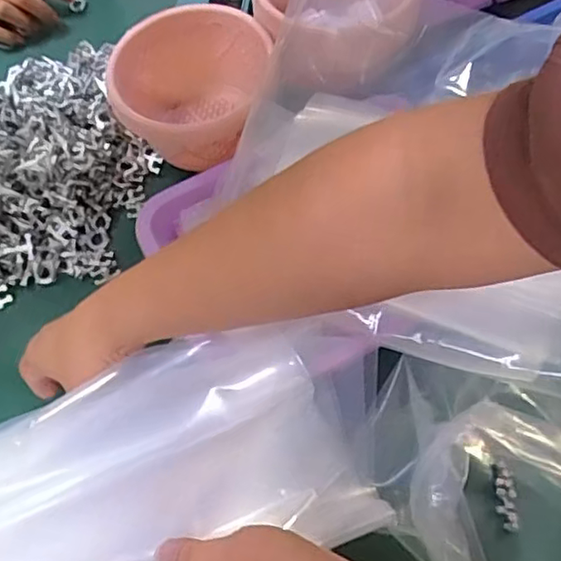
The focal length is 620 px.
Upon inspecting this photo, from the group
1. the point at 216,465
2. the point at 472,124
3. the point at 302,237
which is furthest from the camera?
the point at 216,465

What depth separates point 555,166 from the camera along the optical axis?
0.744 ft

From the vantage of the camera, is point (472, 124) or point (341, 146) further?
point (341, 146)

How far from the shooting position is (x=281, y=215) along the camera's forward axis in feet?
1.044

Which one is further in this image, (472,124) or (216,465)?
(216,465)

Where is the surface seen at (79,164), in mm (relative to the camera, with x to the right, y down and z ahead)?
(-185, -106, 556)

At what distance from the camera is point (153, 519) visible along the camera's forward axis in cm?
36.0

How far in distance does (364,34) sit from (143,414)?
1.179 ft

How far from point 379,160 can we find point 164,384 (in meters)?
0.197

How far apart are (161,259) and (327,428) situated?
158 millimetres

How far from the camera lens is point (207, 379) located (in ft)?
1.294

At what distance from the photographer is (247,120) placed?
1.641 feet

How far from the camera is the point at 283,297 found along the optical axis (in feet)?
1.096

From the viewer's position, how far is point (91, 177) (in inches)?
22.42

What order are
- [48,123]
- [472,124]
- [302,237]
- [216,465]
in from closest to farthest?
[472,124]
[302,237]
[216,465]
[48,123]

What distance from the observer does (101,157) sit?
1.896ft

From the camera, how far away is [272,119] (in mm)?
502

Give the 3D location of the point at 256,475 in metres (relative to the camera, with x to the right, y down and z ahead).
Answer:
(-0.015, 0.122, 0.394)

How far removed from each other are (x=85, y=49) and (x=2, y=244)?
223 millimetres

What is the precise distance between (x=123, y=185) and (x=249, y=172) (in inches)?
6.05

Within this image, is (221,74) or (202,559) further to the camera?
(221,74)

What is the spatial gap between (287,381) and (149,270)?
11.6 cm

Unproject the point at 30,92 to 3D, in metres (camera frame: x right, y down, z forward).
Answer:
(-0.238, -0.179, 0.573)
